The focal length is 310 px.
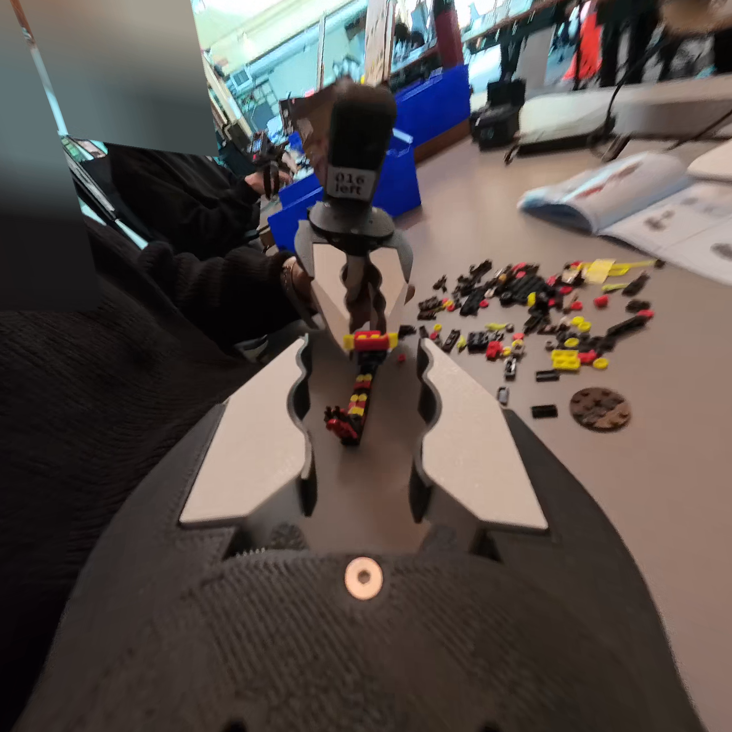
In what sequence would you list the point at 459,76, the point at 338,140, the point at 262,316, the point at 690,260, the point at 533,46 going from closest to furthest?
1. the point at 338,140
2. the point at 690,260
3. the point at 262,316
4. the point at 459,76
5. the point at 533,46

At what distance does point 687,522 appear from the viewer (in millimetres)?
150

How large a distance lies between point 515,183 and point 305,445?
0.558m

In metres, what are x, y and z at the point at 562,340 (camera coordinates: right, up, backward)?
(0.158, 0.020, -0.247)

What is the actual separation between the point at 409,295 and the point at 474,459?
227 millimetres

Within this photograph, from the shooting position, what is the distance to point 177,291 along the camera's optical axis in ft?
1.204

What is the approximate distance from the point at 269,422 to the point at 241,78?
6.590 m

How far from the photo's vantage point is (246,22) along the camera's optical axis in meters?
4.326

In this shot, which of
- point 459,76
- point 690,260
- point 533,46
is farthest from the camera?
point 533,46

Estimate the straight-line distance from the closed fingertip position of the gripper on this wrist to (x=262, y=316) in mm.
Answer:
266

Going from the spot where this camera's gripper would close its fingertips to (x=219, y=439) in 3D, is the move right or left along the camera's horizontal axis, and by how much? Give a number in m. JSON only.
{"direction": "left", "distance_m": 0.038}

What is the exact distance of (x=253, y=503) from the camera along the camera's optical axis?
0.065 meters

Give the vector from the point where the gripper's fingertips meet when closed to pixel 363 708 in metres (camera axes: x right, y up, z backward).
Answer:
(0.000, -0.057, 0.115)

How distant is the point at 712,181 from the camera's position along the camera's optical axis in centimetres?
30.8

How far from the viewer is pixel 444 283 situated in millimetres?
370

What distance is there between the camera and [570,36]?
371.8 centimetres

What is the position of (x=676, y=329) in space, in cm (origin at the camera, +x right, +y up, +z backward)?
(21.9, 2.5, -21.7)

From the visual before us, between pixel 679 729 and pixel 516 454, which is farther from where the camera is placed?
pixel 516 454

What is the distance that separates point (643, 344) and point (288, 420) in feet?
0.851

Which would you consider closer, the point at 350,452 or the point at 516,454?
the point at 516,454

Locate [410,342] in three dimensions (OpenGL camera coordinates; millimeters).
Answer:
(46, 24, -324)

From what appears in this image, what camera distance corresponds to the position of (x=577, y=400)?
8.15 inches

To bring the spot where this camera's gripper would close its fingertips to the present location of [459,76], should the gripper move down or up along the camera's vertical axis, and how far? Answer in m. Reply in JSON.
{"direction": "up", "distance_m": 0.649}

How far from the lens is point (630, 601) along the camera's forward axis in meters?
0.051

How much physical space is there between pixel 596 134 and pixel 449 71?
46.7 centimetres

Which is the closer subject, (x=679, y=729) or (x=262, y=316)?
(x=679, y=729)

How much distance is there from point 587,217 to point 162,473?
1.353ft
